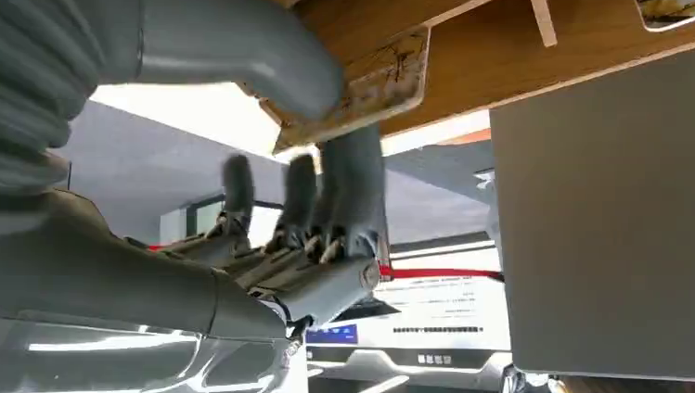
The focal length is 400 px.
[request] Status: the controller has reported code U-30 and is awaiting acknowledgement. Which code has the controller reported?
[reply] Code U-30
[request] Say whether pixel column 614, row 171 sits closer to the lens than the card located at column 367, row 83 does.
[reply] no
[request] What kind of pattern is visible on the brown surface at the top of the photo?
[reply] Woodgrain
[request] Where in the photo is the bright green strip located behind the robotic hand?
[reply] The strip behind the robotic hand is red, not green.
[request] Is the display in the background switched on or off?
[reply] Switched on
